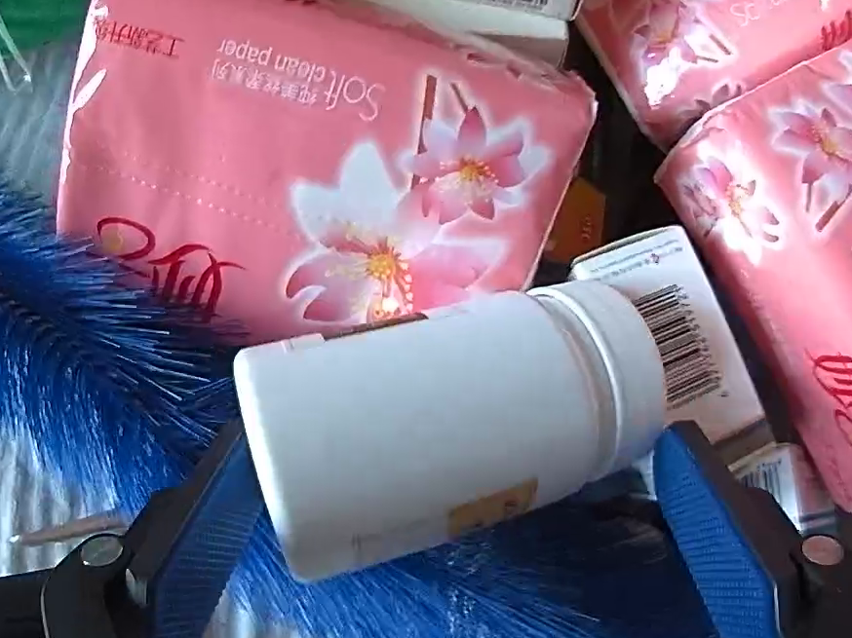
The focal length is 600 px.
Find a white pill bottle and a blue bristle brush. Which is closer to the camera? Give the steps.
White pill bottle: at (413, 431), depth ≈ 9.2 cm
Blue bristle brush: at (564, 624), depth ≈ 11.8 cm
Depths: 9.2 < 11.8
Closer to the camera: white pill bottle
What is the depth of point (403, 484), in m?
0.089
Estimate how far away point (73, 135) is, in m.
0.117
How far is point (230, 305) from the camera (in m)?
0.134
